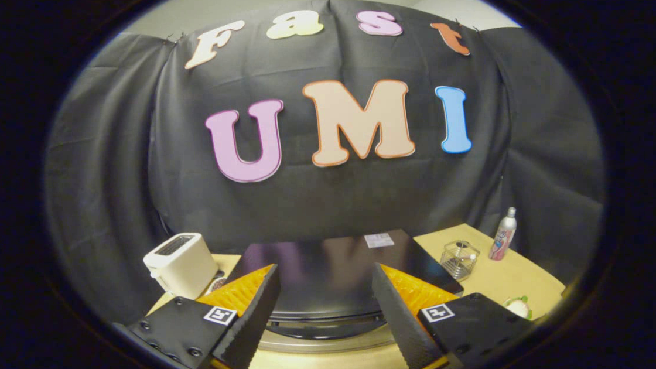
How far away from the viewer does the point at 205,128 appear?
22.03 inches

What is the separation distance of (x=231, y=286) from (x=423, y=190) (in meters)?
0.701

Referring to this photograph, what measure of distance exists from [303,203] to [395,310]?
0.563 metres

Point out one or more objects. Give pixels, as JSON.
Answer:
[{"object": "toaster oven", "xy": [331, 271]}, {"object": "desk", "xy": [512, 271]}]

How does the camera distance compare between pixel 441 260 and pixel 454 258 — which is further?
pixel 441 260

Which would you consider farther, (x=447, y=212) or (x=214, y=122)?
(x=447, y=212)

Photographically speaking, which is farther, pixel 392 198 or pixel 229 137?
pixel 392 198

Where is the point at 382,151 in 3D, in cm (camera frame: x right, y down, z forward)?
(17.6, -12.5, 60.2)

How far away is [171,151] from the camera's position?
1.848ft

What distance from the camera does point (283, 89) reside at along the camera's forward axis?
0.539 meters

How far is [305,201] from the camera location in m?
0.628

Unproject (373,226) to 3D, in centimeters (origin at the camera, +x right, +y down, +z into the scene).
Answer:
(16.8, 17.7, 67.1)

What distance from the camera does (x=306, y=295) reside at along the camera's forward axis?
21.3cm

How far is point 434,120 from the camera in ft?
1.952

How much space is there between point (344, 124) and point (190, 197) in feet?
2.106

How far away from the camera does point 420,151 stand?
0.618m

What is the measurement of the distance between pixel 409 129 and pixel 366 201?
326 millimetres

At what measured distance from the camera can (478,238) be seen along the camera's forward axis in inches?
20.57
